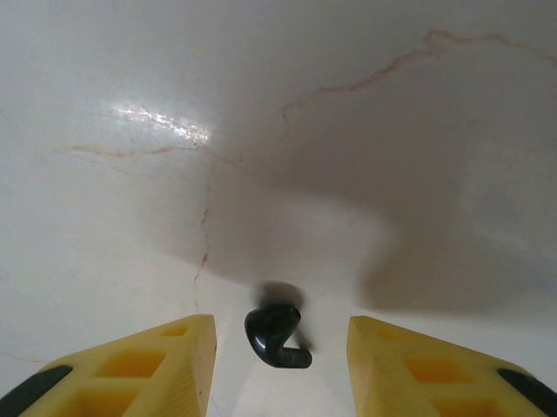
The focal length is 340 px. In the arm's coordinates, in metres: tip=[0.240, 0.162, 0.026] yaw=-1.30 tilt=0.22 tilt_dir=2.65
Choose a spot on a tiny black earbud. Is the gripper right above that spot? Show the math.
Tiny black earbud: pixel (271, 323)
Where the gripper would land: (285, 311)
Gap right in the picture ≈ -0.003 m
Gap up in the picture ≈ -0.003 m
Picture right, in the arm's axes = (cos(yaw), sin(yaw)) = (cos(-1.30), sin(-1.30)) = (0.267, -0.964)
Picture up, in the arm's axes = (-sin(yaw), cos(yaw)) = (0.964, 0.267)
Move = gap right * picture right + gap up * picture up = -0.003 * (0.267, -0.964) + (-0.003) * (0.964, 0.267) = (-0.004, 0.002) m
New position = tip + move = (0.240, 0.162) + (-0.004, 0.002) = (0.236, 0.164) m
Distance to move = sqrt((-0.004)^2 + 0.002^2) = 0.004 m
Lined up (within 0.02 m)? 0.004 < 0.02, so yes
